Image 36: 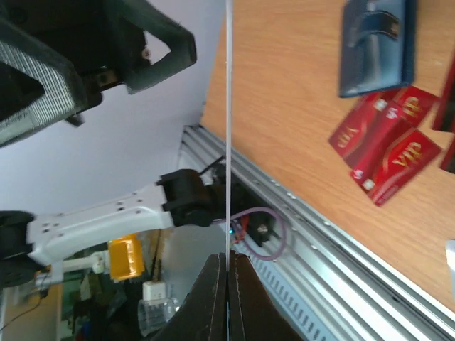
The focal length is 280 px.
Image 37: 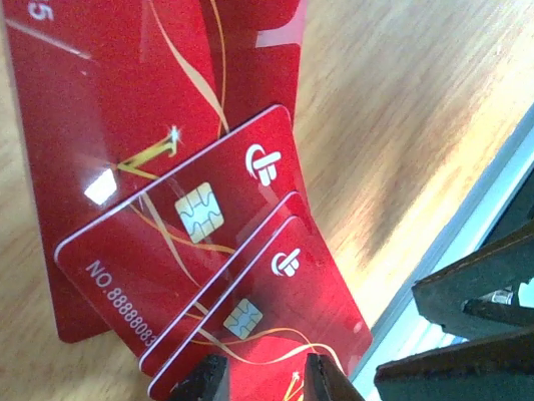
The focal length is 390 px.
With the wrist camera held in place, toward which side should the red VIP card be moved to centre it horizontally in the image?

right

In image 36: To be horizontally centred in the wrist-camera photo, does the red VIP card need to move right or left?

left

